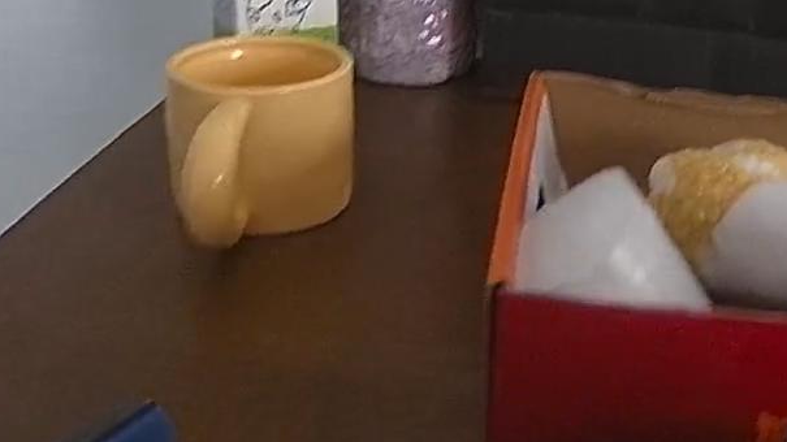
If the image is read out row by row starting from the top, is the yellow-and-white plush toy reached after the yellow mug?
yes
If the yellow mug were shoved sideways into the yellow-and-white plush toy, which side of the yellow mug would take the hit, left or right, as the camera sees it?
right
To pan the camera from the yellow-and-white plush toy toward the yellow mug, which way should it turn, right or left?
left
